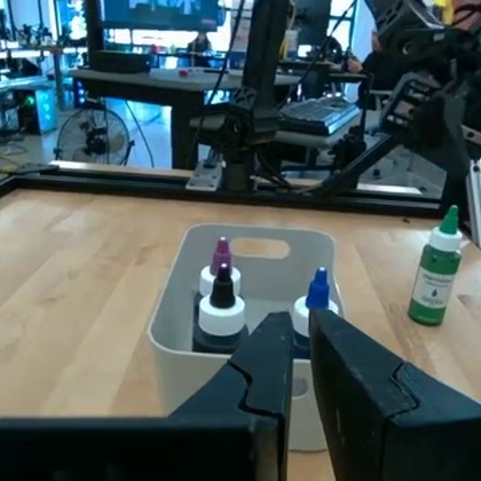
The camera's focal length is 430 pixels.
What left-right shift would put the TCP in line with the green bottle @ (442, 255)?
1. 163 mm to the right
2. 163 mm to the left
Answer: 1. 163 mm to the right
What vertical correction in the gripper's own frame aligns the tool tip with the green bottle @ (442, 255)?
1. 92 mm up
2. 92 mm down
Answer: 2. 92 mm down
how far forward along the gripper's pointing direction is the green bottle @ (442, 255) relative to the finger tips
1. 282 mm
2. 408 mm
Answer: 1. 282 mm
